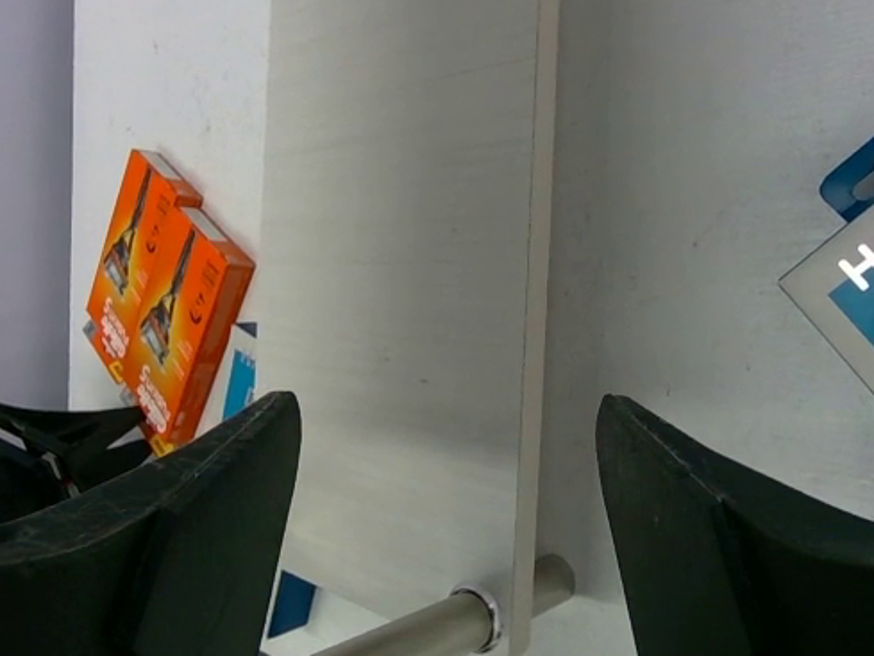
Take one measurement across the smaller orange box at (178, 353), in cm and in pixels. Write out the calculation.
True span ≈ 20.1 cm
Endpoints: (153, 448), (214, 224)
Span in pixels = √((214 − 153)² + (448 − 224)²) = 232 px
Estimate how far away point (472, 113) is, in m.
0.321
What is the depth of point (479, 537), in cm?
31.3
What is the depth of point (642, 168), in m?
0.334
